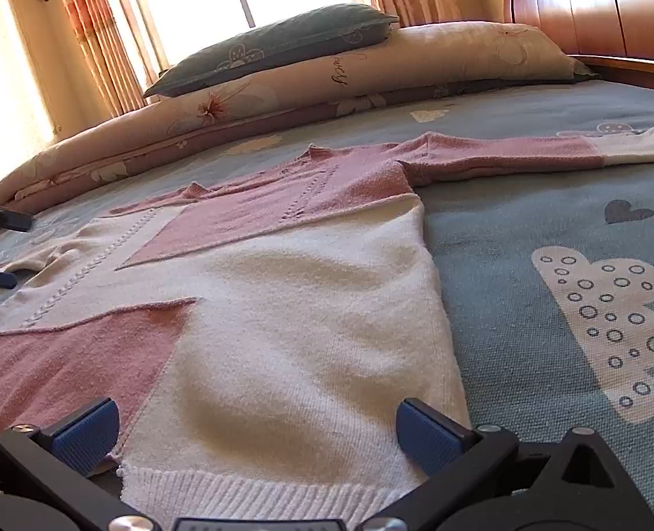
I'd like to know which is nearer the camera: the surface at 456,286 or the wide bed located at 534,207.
Looks like the surface at 456,286.
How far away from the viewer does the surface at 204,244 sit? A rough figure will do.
The camera is 353 mm from the surface at 204,244.
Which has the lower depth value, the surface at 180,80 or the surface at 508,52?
The surface at 508,52 is nearer the lens.
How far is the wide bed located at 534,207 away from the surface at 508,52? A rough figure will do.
Close to 792 mm.
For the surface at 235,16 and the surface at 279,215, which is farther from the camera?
The surface at 235,16 is the farther one.
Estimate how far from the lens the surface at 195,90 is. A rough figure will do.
The depth is 1059 mm.
